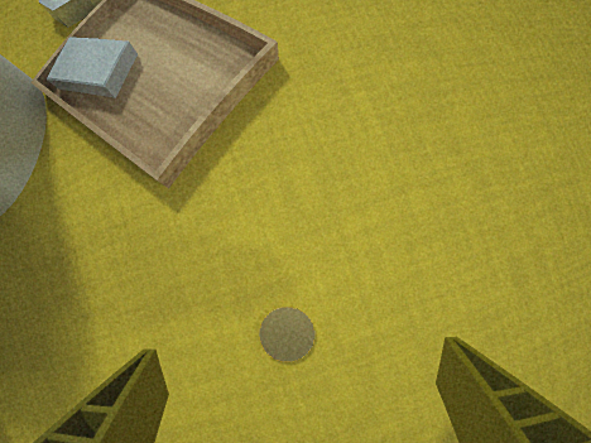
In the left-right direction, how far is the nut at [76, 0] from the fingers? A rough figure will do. It's 11 centimeters left.
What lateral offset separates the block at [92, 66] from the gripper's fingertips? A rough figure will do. I'd say 9 centimeters left.
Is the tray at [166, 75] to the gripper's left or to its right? Left, no doubt.
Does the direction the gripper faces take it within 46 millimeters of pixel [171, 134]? No
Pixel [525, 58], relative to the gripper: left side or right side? Confirmed: right.
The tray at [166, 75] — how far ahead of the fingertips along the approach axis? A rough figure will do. 9 centimeters or so.
